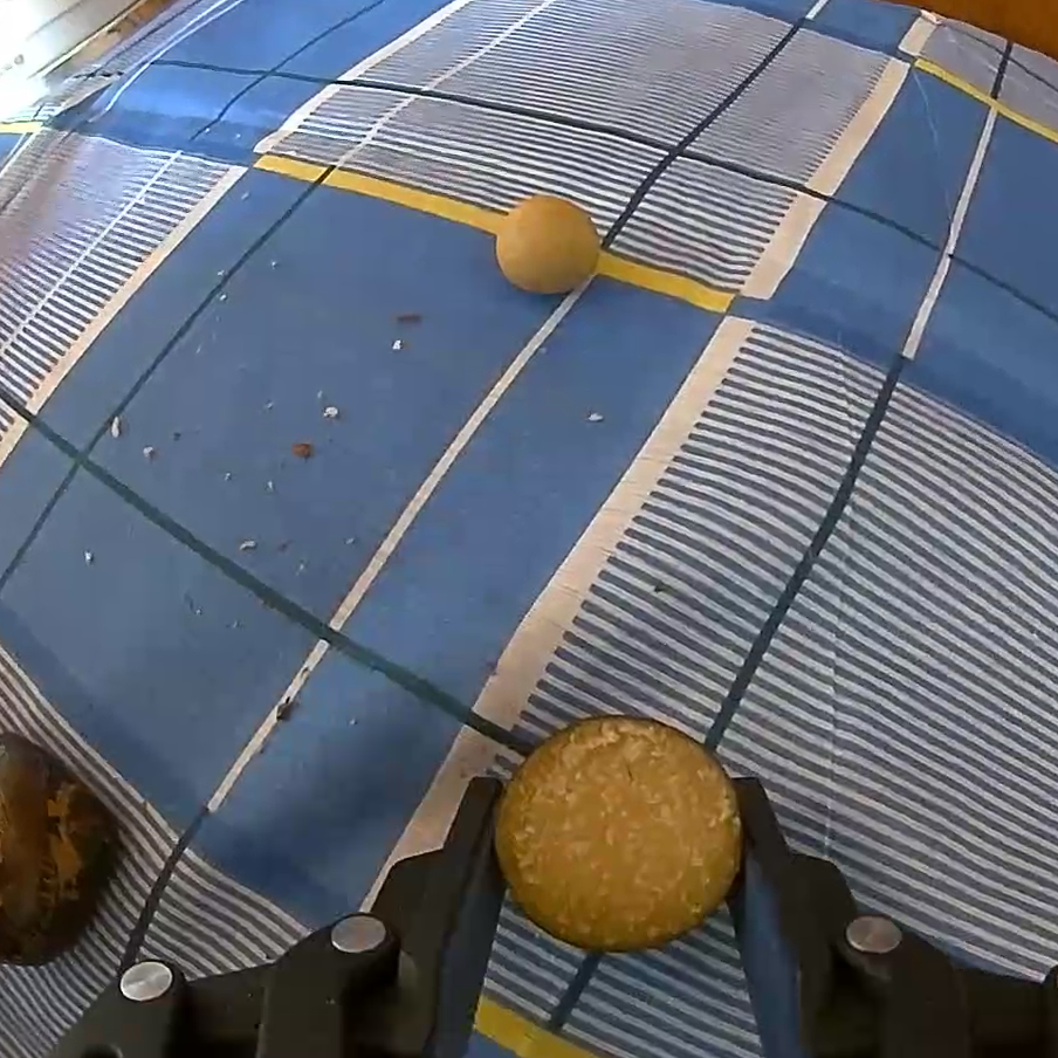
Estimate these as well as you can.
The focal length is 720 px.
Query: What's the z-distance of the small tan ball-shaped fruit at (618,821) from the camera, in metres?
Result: 0.099 metres, roughly.
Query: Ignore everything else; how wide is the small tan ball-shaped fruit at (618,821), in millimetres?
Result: Best guess: 36 millimetres.
